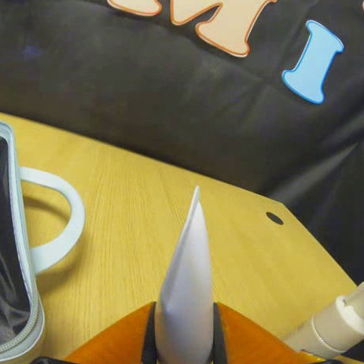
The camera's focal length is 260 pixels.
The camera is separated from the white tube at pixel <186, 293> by 0.09 m.
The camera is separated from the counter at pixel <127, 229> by 0.33 m.
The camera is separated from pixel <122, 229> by 0.33 m.
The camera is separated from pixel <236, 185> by 0.71 m.
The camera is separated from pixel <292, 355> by 0.07 m.
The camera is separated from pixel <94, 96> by 0.48 m.
